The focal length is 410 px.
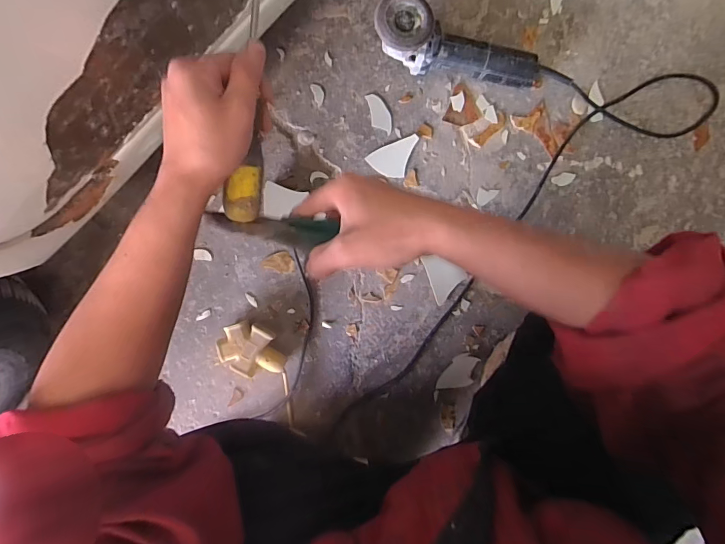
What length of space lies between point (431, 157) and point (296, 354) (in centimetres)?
42.2

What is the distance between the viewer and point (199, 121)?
29.1cm

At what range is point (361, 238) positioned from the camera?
28.8 cm

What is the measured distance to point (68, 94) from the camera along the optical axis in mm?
287

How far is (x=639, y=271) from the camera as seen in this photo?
24.5 centimetres

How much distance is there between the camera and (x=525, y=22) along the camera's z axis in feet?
2.372

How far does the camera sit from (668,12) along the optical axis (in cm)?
72.8

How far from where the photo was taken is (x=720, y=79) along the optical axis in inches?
29.35

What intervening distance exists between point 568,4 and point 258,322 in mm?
789

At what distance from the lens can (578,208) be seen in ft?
2.394

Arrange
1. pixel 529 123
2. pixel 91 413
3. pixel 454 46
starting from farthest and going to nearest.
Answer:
pixel 529 123 → pixel 454 46 → pixel 91 413

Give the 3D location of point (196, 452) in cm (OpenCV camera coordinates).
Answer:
(-12.9, 14.1, 31.6)

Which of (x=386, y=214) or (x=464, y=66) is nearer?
(x=386, y=214)

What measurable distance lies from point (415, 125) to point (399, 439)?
55.6cm

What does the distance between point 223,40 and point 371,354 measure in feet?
1.696

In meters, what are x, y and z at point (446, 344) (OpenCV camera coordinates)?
(0.150, 0.129, 0.724)

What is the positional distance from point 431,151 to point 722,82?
0.552 m

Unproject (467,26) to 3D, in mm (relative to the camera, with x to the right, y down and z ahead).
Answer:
(186, -436, 718)

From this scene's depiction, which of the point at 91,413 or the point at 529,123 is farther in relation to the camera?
the point at 529,123

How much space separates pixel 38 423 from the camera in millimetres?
256

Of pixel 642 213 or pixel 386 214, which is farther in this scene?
pixel 642 213

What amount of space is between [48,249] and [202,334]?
0.317 metres

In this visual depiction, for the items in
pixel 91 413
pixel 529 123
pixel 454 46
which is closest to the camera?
pixel 91 413
